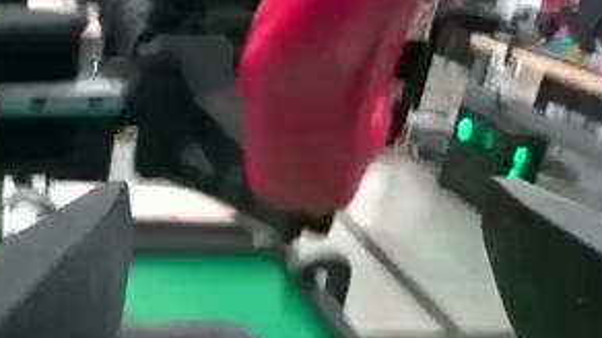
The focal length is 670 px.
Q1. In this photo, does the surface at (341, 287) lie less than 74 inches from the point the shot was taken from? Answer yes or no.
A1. Yes

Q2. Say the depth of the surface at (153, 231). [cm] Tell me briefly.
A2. Along the camera's viewing axis, the surface at (153, 231) is 88.3 centimeters out.

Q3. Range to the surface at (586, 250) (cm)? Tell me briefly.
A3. The distance between the lens and the surface at (586, 250) is 8.5 centimeters.

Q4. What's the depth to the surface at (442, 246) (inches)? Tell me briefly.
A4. From the viewpoint of this photo, the surface at (442, 246) is 132.0 inches away.

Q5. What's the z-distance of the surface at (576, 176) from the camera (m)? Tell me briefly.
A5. Seen from the camera, the surface at (576, 176) lies at a depth of 3.964 meters.

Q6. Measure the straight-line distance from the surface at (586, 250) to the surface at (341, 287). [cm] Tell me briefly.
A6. The 3D distance between the surface at (586, 250) and the surface at (341, 287) comes to 77.8 centimeters.

